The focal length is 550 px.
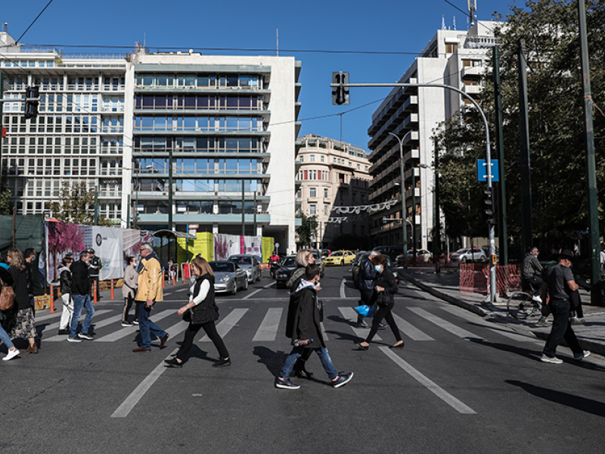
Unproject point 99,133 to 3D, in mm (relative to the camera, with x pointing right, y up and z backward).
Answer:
(-26315, 12100, -69710)

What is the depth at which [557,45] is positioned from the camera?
22.0 meters

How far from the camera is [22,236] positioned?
17360mm

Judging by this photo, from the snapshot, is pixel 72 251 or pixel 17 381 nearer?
pixel 17 381

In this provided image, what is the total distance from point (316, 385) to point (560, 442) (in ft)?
9.40

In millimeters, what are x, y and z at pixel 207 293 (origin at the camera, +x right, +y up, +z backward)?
(-1342, -945, -7656)

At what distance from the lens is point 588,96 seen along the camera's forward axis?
13.3 m

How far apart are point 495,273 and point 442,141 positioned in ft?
51.0

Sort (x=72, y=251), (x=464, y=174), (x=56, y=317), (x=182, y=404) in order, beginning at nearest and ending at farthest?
1. (x=182, y=404)
2. (x=56, y=317)
3. (x=72, y=251)
4. (x=464, y=174)

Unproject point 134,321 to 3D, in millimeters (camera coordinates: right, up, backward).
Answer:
(-3859, -2158, -12366)

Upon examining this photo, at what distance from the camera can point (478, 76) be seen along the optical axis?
61468 mm

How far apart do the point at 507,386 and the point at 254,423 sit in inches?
132

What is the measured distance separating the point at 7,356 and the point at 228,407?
467 cm

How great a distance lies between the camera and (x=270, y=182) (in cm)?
6671

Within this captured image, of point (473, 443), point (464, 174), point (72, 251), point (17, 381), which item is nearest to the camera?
point (473, 443)

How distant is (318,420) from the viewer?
17.3 ft

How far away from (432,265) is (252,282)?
22.0 meters

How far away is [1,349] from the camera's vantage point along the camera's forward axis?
9279 mm

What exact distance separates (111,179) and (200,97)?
1641cm

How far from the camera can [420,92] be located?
240 feet

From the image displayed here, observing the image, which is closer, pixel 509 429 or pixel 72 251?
pixel 509 429

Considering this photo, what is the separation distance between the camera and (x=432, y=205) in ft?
237

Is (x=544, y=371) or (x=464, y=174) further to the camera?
(x=464, y=174)
